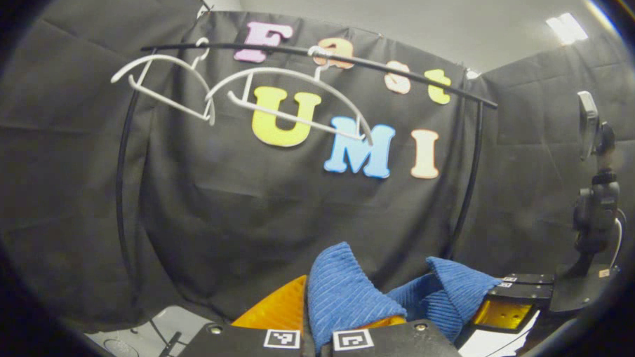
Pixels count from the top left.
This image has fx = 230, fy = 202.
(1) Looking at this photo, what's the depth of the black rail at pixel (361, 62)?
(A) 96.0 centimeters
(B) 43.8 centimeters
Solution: (B)
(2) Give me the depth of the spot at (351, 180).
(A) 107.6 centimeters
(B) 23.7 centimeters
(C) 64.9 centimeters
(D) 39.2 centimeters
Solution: (A)
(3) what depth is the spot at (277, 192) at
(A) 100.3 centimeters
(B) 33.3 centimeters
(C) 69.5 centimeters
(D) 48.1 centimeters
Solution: (A)
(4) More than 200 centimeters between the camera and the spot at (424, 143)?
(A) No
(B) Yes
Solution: (A)
